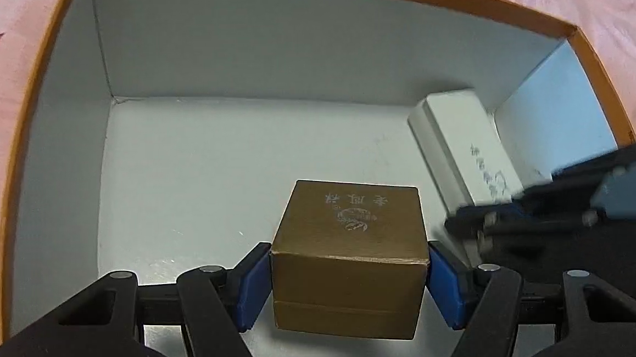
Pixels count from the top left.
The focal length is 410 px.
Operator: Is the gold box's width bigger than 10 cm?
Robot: nope
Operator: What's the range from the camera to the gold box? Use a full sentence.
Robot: The gold box is at a depth of 13.7 cm.
